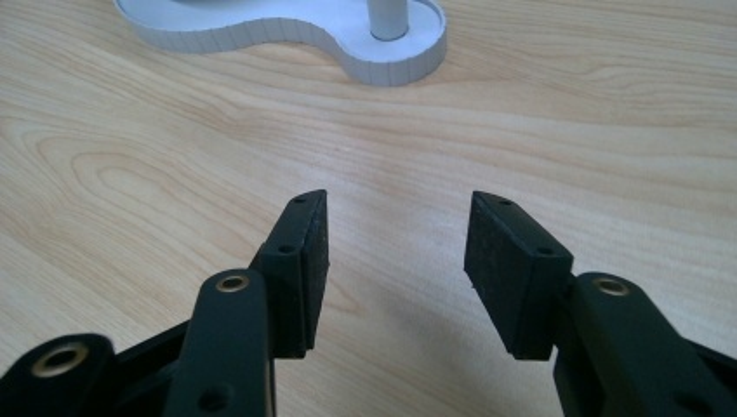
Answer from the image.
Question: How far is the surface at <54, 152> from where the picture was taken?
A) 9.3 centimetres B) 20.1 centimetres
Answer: B) 20.1 centimetres

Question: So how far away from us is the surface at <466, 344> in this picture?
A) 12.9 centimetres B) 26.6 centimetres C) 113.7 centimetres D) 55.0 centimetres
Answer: A) 12.9 centimetres

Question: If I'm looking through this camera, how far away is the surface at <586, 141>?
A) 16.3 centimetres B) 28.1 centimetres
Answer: A) 16.3 centimetres

